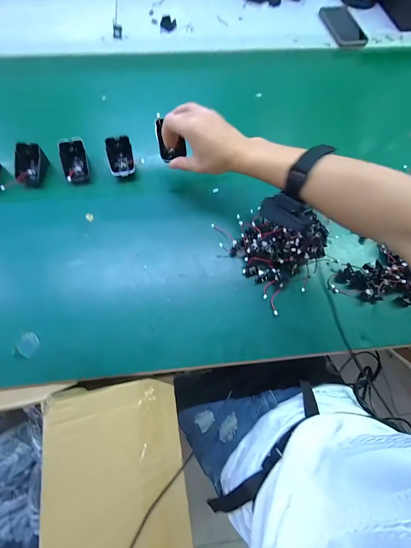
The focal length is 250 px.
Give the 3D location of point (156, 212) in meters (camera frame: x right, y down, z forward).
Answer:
(-0.088, -0.110, 0.449)

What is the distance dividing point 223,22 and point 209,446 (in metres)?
0.992

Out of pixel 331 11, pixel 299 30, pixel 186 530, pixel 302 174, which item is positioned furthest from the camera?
pixel 331 11

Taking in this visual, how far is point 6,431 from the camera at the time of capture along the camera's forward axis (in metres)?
0.337

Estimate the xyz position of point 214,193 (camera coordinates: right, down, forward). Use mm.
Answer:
(17, -147, 458)

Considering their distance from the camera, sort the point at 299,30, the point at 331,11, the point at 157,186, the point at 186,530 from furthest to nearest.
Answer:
the point at 331,11 > the point at 299,30 > the point at 157,186 > the point at 186,530

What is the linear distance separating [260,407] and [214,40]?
878 millimetres

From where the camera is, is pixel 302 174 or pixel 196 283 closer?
pixel 302 174

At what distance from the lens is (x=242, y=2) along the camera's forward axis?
2.299 ft

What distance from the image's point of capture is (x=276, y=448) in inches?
15.33

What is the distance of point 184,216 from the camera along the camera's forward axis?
0.449 metres

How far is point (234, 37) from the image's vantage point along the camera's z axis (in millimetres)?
659

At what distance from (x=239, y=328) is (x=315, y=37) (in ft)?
2.537

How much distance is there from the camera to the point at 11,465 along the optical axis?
0.329 m

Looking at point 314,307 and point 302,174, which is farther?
point 314,307

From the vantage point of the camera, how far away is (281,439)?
39.6 cm

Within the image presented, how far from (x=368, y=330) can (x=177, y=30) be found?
82.2 cm

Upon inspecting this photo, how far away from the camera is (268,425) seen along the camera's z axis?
426 mm

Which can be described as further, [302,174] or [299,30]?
[299,30]

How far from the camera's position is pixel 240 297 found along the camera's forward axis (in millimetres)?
402

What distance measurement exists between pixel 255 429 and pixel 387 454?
23.1 cm

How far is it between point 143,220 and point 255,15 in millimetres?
692

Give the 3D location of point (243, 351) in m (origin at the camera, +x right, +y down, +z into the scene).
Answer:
(0.056, 0.117, 0.377)
